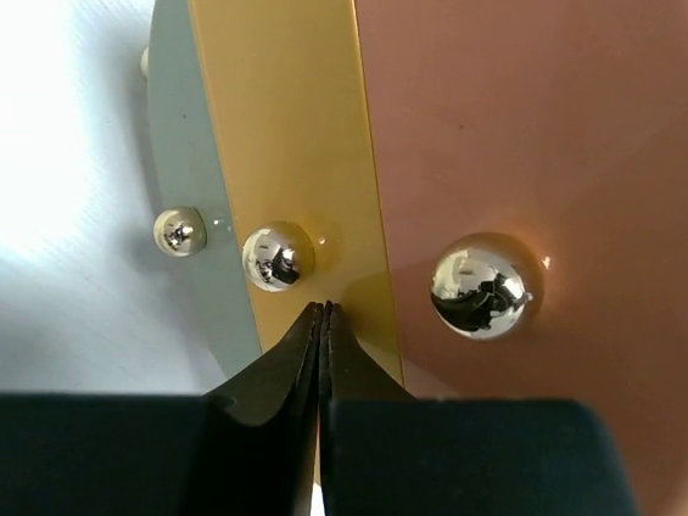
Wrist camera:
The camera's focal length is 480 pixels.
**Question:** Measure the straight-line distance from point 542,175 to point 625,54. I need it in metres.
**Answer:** 0.023 metres

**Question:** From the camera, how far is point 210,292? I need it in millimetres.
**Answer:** 227 millimetres

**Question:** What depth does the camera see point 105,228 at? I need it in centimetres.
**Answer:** 24.3 centimetres

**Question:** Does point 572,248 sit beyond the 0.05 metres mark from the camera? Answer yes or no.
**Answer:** yes

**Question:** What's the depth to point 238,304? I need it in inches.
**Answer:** 8.3 inches

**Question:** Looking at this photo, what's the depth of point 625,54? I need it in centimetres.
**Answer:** 7.6 centimetres

